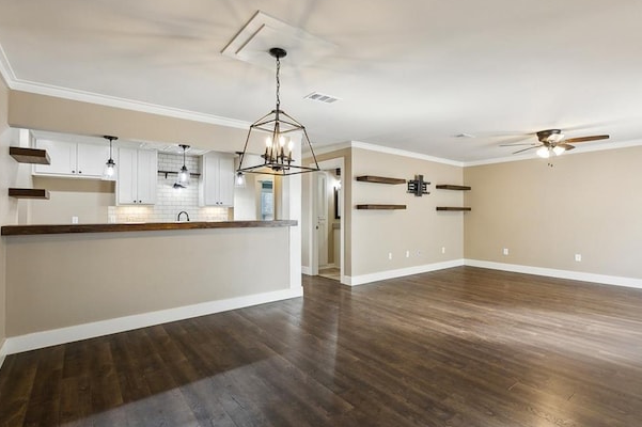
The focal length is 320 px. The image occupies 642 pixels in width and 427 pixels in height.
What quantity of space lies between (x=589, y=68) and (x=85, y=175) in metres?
6.56

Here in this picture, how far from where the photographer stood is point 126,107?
3.48 m

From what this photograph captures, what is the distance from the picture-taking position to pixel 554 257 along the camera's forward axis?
20.9 feet

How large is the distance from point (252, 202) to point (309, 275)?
1919 mm

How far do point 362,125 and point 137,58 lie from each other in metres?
2.87

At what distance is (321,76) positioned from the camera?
288 centimetres

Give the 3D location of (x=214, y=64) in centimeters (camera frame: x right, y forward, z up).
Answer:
(-88, 265, 122)

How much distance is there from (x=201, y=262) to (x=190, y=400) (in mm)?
2018

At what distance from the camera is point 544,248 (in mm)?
6504

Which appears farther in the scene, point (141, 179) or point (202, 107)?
point (141, 179)

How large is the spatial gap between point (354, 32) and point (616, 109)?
365 centimetres

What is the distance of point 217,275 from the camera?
13.5 ft

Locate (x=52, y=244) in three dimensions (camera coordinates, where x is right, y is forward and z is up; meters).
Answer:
(-2.59, 3.11, -0.30)

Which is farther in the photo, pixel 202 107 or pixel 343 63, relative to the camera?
pixel 202 107

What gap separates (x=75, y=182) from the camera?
5323mm

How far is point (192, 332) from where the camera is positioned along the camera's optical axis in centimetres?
341

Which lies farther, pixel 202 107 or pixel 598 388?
pixel 202 107

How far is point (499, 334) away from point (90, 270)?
4.28 meters

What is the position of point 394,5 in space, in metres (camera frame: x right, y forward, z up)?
(0.43, 1.90, 1.22)

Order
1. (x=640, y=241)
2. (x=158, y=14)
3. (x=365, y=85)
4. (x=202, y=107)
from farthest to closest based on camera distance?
(x=640, y=241) > (x=202, y=107) > (x=365, y=85) > (x=158, y=14)

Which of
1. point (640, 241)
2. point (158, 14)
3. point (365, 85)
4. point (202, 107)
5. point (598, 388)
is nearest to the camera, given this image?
point (158, 14)

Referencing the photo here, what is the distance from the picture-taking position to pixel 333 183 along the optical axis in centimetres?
740

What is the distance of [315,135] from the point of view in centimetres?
513
